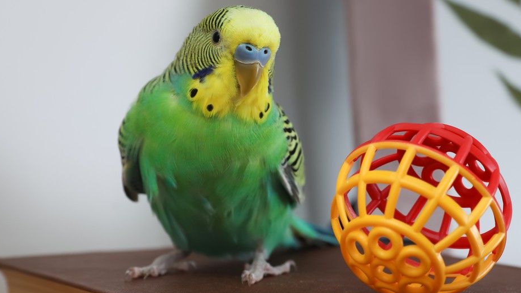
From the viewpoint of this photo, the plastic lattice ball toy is 13.7 inches away.
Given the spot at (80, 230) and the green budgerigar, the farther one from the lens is the spot at (80, 230).
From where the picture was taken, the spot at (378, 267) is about 14.1 inches away.
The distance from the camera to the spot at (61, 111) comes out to 20.1 inches.
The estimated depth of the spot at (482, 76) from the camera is 21.6 inches.
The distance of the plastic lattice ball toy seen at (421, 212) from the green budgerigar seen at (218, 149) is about 3.8 inches.
